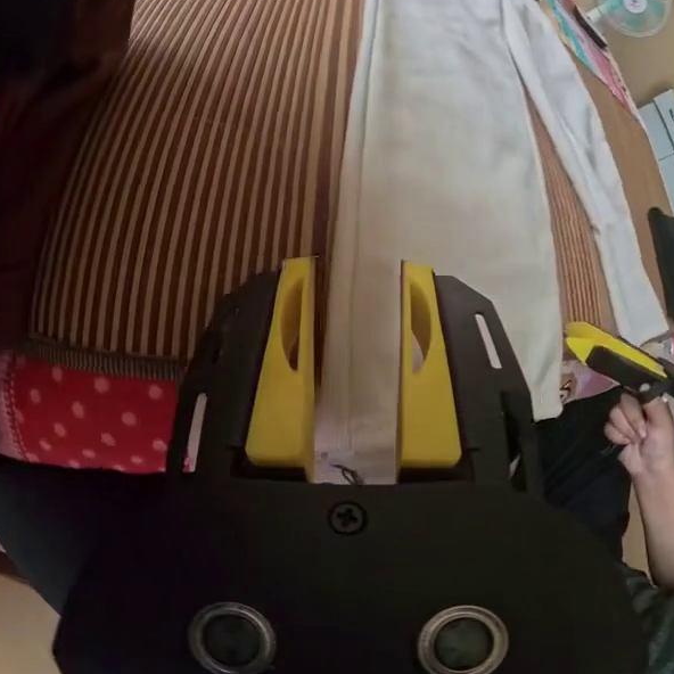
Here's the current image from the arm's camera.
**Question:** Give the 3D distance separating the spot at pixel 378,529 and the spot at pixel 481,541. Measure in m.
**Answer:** 0.018 m.

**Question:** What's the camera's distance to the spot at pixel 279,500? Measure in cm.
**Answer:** 5.7 cm.

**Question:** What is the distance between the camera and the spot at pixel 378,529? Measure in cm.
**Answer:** 5.2 cm.

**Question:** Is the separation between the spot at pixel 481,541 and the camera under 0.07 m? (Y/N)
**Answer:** Y.

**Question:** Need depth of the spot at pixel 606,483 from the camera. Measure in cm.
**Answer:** 42.8 cm.

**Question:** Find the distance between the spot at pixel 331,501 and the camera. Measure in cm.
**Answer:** 5.6 cm.

